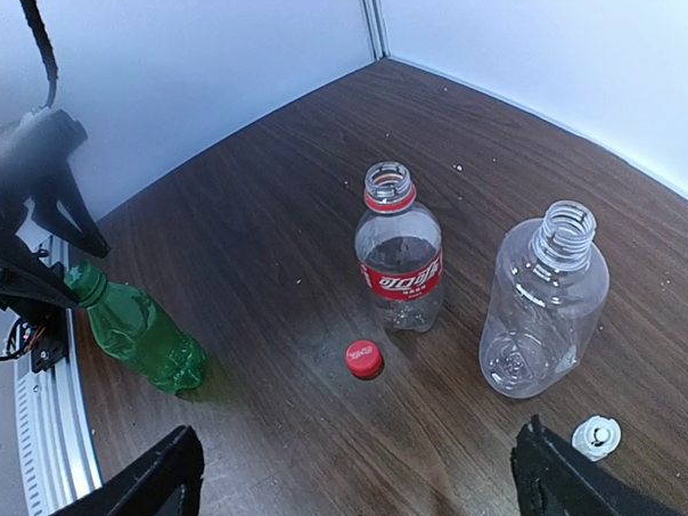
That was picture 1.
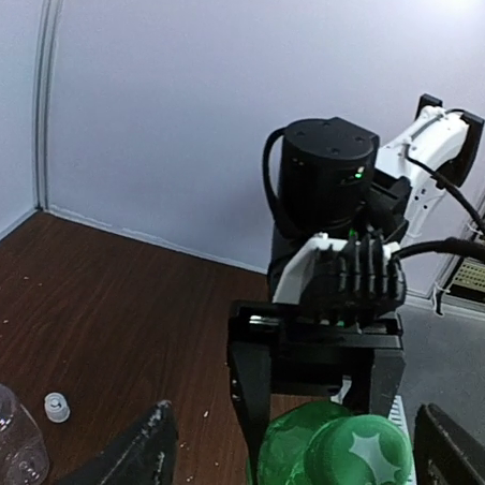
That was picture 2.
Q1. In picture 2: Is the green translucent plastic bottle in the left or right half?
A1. Right.

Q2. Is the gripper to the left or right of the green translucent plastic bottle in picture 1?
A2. Right.

